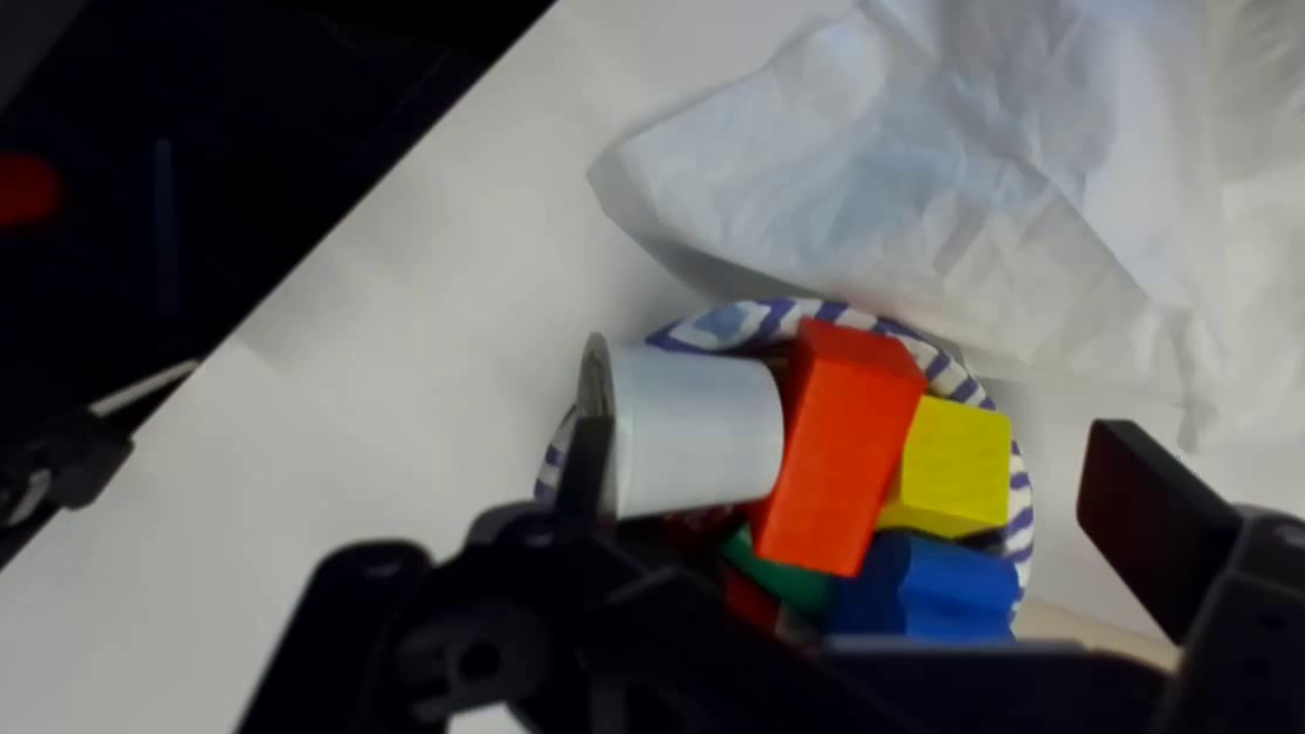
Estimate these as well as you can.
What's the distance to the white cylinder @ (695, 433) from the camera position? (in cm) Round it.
19 cm
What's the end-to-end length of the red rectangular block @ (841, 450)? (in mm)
62 mm
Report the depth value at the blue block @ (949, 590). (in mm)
223 mm
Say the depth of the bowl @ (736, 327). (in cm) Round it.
22 cm
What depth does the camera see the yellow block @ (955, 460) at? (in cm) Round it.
22 cm
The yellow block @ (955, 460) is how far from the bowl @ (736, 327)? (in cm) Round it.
7 cm
